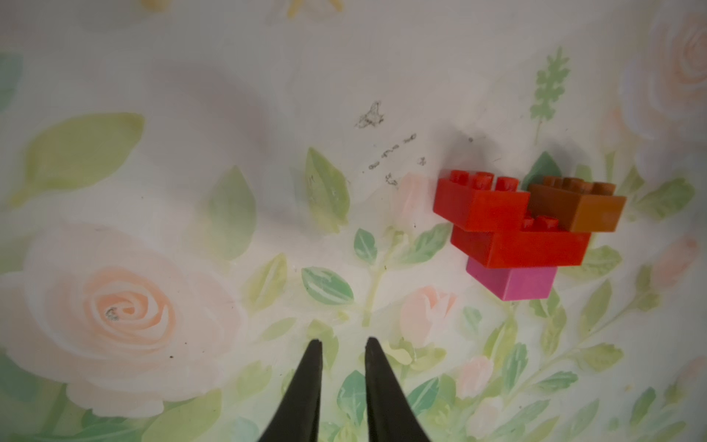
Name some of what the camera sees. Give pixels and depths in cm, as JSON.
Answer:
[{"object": "pink brick", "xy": [516, 281], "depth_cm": 14.1}, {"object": "long red brick", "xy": [535, 246], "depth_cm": 13.3}, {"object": "orange-brown brick", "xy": [581, 212], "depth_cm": 13.2}, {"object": "square red brick", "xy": [474, 204], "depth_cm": 12.0}]

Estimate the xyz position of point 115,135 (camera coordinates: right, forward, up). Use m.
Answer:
(-0.102, 0.109, 0.032)

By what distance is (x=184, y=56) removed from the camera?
0.350 feet

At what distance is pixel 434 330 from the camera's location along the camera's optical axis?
0.176 metres

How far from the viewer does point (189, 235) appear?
0.415ft

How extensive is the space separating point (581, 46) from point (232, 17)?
18.7cm

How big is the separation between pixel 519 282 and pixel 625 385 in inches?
9.24

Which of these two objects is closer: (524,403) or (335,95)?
(335,95)

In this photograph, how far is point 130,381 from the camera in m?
0.141

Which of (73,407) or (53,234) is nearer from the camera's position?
(53,234)

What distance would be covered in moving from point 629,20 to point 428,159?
13.9 cm

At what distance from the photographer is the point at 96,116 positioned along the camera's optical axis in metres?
0.106

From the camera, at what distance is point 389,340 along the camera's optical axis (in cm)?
17.0

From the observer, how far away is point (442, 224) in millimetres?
153

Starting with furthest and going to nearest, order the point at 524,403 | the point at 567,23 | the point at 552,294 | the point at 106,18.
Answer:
1. the point at 524,403
2. the point at 552,294
3. the point at 567,23
4. the point at 106,18

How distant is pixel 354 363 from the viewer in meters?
0.169

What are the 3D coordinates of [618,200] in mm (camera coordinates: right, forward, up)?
(148, 135, 7)

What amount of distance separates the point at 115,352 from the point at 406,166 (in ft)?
0.611
